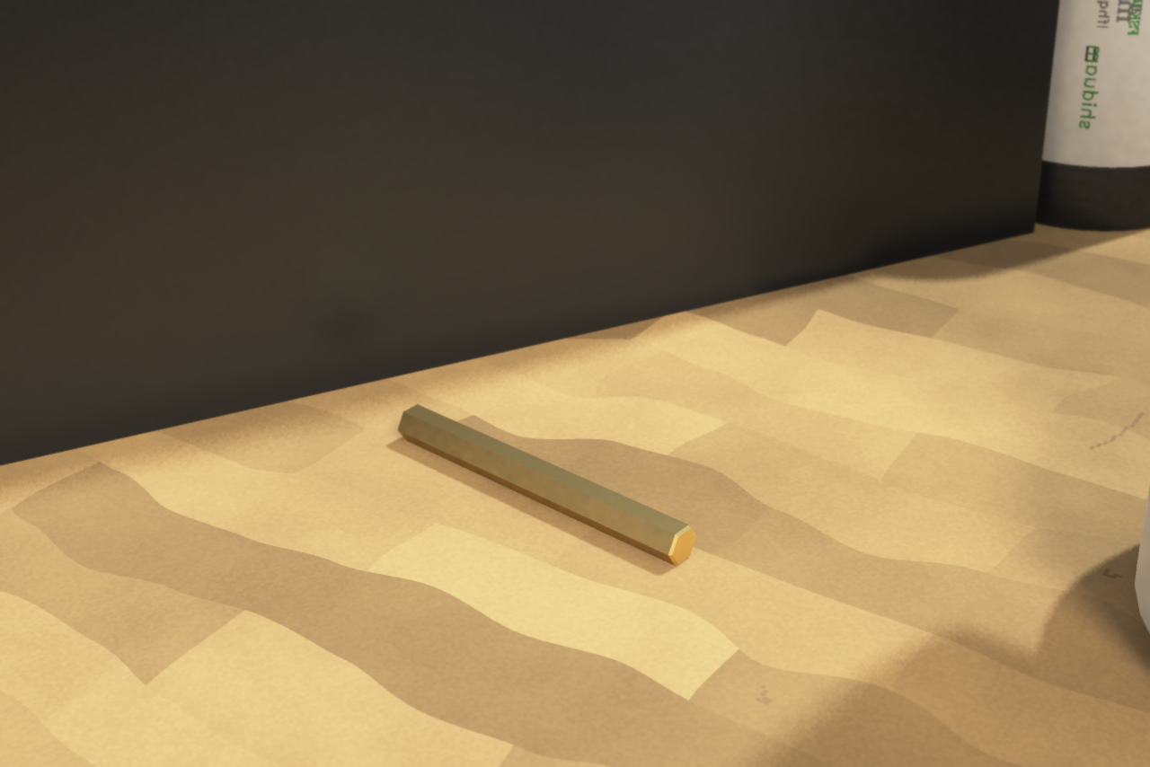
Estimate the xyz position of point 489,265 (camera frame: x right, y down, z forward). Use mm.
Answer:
(-16, -22, 303)

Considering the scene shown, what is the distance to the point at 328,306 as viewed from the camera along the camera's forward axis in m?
0.294

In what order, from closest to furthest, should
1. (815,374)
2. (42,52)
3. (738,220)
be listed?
1. (42,52)
2. (815,374)
3. (738,220)

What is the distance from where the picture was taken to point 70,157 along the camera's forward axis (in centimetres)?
26.4

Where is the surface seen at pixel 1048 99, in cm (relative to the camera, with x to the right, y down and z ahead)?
(9.9, -6.0, 33.9)

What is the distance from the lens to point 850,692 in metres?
0.221

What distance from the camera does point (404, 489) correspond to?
0.271 metres

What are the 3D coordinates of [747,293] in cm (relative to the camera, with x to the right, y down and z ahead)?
(3.5, -1.8, 33.0)

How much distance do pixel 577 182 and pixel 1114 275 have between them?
116 mm

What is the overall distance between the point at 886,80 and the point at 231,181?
0.131 metres

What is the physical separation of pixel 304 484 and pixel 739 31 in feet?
0.384

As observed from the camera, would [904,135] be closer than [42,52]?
No

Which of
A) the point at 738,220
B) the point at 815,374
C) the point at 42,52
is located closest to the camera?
the point at 42,52

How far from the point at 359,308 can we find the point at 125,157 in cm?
5.1

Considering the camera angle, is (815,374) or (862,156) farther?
(862,156)

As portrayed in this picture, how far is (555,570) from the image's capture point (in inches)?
9.80

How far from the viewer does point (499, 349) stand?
313mm

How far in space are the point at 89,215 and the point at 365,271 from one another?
0.050 meters

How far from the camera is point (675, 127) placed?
1.005ft

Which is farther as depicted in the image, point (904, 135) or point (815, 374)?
point (904, 135)

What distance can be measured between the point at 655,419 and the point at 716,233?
0.166 feet

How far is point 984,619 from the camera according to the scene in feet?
0.769

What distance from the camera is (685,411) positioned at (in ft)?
0.953
